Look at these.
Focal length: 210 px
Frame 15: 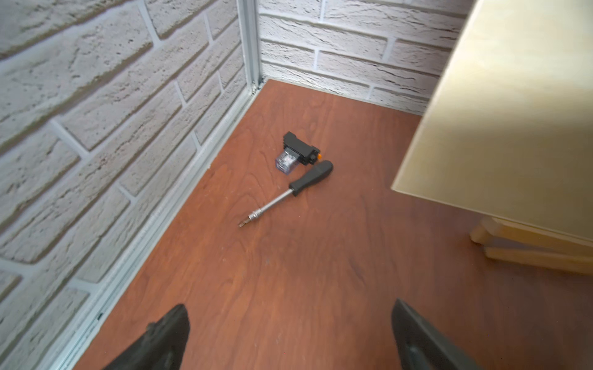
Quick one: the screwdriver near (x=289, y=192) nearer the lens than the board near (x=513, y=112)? No.
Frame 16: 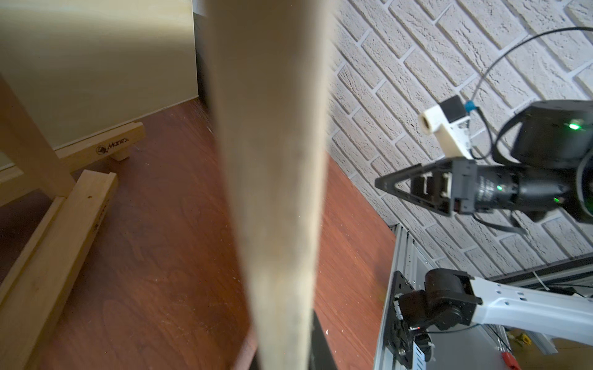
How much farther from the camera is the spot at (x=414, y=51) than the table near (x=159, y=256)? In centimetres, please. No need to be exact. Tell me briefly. Roughly 27 centimetres farther from the camera.
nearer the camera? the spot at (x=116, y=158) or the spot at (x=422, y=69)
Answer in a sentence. Pretty sure it's the spot at (x=116, y=158).
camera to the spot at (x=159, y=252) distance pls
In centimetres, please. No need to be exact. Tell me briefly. Estimated at 24 centimetres.
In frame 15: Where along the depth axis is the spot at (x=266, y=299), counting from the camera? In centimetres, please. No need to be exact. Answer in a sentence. The camera is 26 centimetres from the spot at (x=266, y=299).
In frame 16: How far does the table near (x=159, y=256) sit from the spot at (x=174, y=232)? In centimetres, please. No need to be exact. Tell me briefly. Best guess: 3 centimetres.
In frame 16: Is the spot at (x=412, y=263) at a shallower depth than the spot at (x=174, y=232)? No.
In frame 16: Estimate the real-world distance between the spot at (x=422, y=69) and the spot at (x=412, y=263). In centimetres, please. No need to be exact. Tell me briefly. approx 48 centimetres
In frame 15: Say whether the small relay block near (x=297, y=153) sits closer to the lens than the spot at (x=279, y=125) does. Yes.
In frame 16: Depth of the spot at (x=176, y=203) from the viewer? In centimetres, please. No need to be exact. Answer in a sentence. I'd say 28 centimetres.
